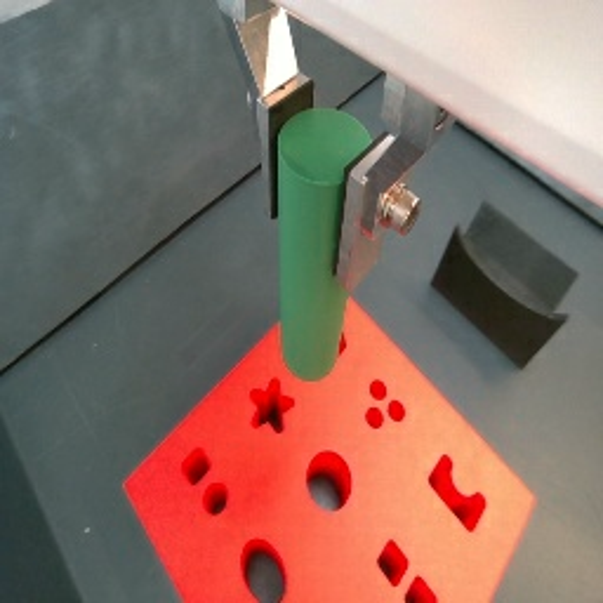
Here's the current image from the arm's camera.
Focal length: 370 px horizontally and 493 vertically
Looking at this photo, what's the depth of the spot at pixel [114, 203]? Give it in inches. 16.0 inches
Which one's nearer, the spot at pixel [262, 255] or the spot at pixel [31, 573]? the spot at pixel [31, 573]
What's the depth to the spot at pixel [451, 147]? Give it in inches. 21.7 inches
